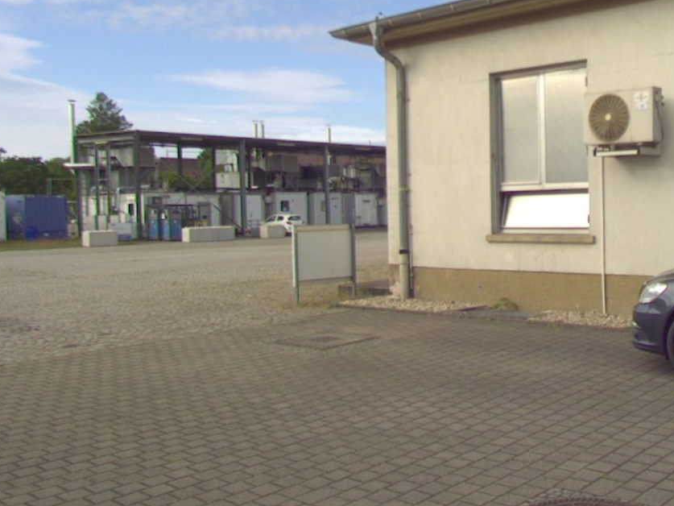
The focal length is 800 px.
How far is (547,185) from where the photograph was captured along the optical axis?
34.9ft

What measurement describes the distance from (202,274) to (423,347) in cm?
1553

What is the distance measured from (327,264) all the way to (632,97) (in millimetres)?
6328

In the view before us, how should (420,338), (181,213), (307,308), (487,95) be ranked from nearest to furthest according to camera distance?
(420,338) < (487,95) < (307,308) < (181,213)

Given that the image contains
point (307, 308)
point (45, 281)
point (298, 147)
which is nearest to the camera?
point (307, 308)

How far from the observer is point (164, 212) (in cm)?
5551

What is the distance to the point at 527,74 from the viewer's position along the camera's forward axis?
10.8 metres

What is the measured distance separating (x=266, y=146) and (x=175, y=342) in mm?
51715

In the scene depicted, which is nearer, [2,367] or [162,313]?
[2,367]

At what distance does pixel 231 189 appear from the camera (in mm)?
68784

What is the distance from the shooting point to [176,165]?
65.2 m

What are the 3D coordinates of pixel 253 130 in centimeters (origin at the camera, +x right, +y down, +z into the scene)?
(-684, -1010, 7020)

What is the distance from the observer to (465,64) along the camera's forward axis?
37.5 ft

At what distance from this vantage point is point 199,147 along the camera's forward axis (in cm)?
6629

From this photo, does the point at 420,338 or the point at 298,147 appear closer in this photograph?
the point at 420,338

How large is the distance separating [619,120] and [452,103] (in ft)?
10.2

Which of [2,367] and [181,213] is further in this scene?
[181,213]

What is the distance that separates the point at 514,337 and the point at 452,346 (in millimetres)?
862

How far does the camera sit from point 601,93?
921 cm

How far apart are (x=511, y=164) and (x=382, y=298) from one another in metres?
3.79

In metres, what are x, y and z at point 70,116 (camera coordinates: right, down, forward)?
(-18.28, -9.39, 60.35)

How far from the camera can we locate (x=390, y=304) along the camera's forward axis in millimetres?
12582

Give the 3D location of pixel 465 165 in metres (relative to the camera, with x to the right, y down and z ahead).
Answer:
(1.88, -1.24, 11.54)
